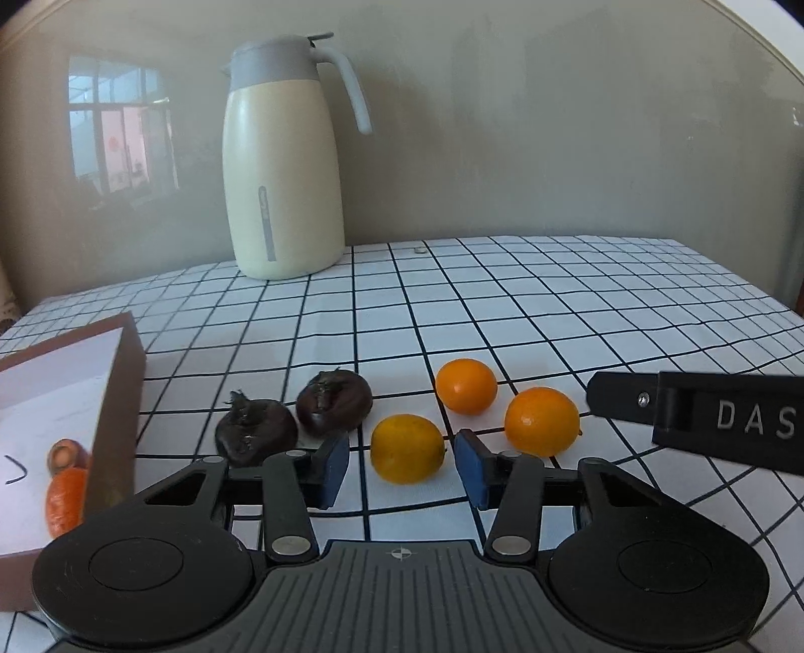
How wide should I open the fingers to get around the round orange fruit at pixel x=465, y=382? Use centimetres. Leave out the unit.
3.3
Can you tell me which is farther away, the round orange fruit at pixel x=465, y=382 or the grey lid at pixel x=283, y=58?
grey lid
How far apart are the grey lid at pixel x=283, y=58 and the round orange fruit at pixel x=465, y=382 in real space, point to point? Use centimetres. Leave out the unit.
34.8
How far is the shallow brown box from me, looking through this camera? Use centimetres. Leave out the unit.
21.8
